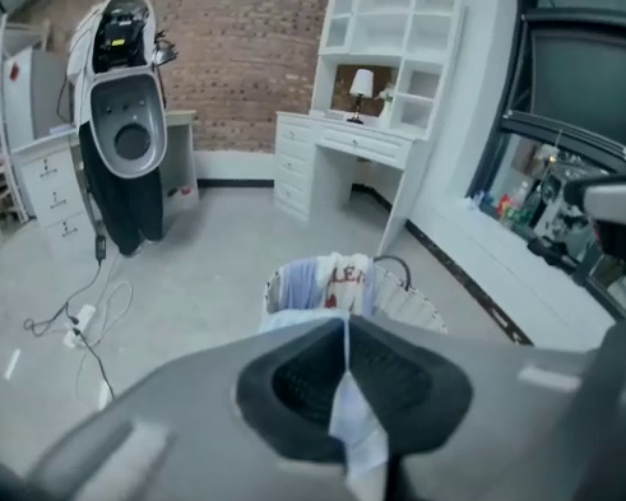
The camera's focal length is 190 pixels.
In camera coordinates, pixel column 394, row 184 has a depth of 1643 mm.
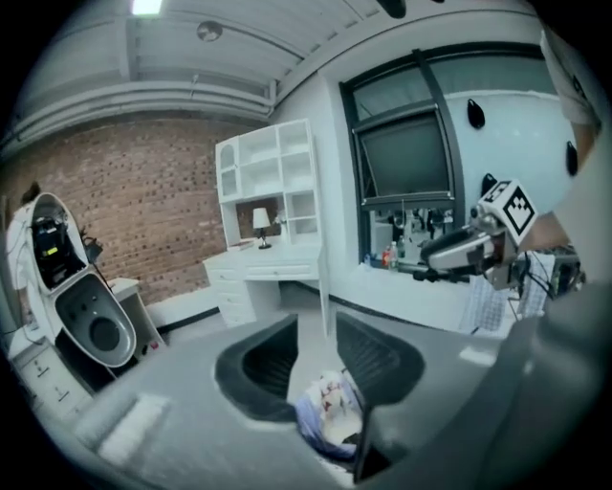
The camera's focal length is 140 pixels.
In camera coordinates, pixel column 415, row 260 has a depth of 1335 mm.
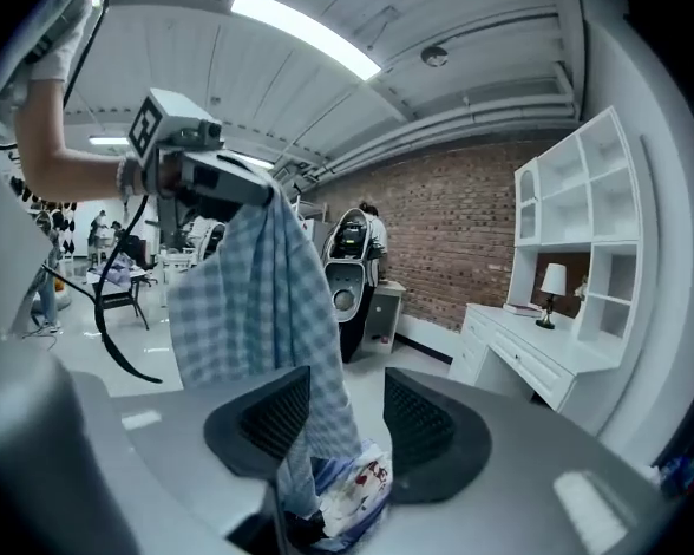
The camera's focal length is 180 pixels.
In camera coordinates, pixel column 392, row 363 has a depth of 1657 mm.
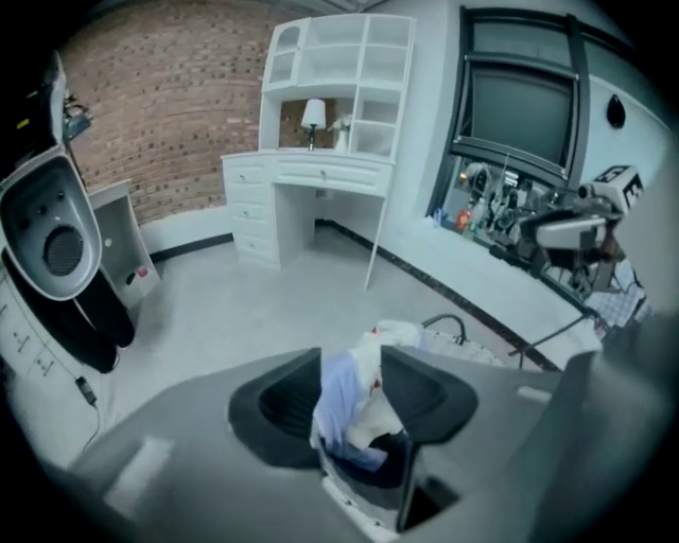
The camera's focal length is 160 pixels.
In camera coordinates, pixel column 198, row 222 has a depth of 1091 mm.
